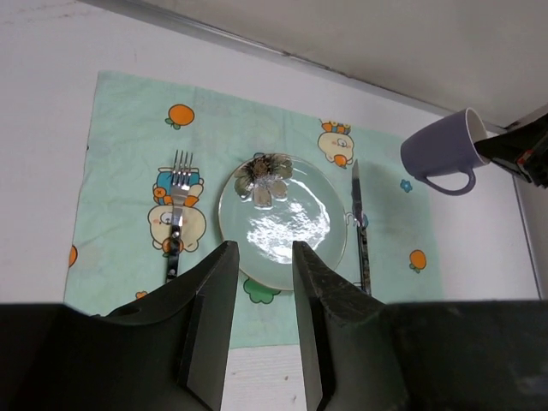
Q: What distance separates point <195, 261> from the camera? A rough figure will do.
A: 0.42 m.
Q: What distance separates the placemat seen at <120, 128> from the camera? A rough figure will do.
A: 0.43 m.
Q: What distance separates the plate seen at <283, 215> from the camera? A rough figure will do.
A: 0.49 m.
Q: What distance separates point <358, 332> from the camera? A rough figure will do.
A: 0.05 m.
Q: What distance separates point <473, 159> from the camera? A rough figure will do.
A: 0.43 m.
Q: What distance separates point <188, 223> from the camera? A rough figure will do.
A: 0.43 m.
